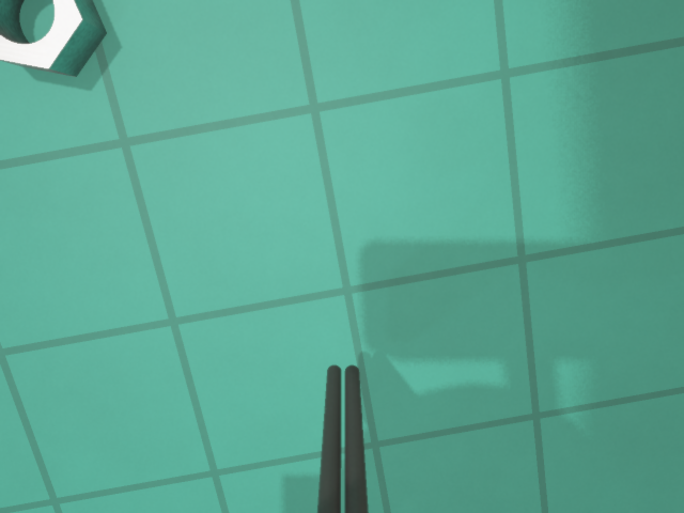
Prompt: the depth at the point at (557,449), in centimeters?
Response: 16.0 centimeters

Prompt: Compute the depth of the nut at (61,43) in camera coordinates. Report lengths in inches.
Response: 4.5 inches

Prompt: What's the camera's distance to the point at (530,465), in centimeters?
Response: 16.1 centimeters

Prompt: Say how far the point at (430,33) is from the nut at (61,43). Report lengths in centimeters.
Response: 9.5 centimeters

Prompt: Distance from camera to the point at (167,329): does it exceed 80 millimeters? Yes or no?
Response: yes

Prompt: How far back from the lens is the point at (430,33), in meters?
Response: 0.129 meters

